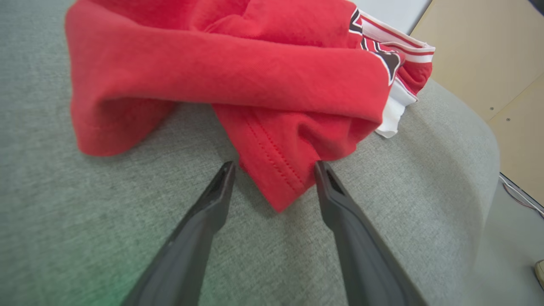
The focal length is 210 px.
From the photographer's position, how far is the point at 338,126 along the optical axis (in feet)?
0.37

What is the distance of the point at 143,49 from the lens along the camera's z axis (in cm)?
7.8

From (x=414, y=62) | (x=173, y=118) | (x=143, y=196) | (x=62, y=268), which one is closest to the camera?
(x=62, y=268)

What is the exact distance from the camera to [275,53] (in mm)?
88

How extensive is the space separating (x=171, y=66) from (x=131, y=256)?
0.248 feet

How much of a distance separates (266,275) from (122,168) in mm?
82

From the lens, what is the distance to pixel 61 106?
3.87 inches

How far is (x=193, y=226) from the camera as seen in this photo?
6.9cm

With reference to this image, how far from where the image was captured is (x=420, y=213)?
149 millimetres

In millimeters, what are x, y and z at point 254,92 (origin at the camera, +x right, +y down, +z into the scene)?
(-7, -30, 88)

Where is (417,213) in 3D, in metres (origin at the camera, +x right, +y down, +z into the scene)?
(0.110, 0.038, 0.148)

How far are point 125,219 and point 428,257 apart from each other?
17.2 cm

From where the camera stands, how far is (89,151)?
87 millimetres

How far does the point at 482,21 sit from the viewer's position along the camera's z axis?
0.66m

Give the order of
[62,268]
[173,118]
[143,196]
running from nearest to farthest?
[62,268] < [143,196] < [173,118]

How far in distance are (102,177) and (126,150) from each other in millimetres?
17

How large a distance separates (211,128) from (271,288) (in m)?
0.09

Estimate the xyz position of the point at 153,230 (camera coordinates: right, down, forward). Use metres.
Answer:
(-0.048, 0.028, 0.082)

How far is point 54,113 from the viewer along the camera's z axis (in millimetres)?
95

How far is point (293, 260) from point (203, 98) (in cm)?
8.6

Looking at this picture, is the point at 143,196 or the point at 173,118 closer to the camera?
the point at 143,196

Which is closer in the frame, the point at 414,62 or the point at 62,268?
the point at 62,268
